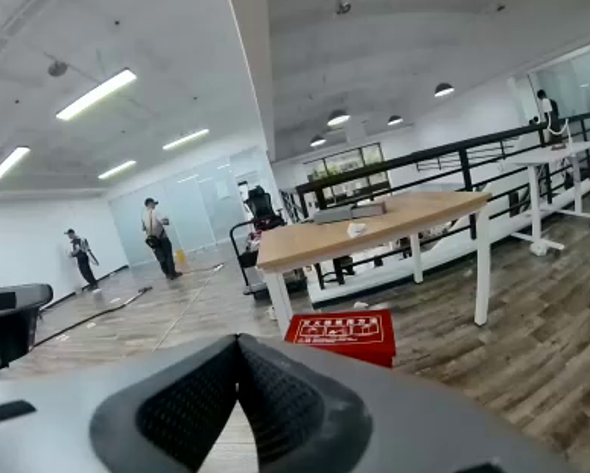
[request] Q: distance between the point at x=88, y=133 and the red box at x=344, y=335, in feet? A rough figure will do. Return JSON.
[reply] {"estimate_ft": 19}
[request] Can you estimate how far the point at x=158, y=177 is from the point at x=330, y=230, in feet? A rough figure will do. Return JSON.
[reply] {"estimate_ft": 19}
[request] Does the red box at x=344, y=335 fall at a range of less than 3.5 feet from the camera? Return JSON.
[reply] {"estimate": true}
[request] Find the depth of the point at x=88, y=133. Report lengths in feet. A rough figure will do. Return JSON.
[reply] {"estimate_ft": 11}
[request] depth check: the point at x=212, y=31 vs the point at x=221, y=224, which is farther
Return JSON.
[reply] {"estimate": "point at x=221, y=224"}
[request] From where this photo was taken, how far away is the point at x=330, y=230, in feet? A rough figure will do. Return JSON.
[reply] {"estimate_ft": 4}
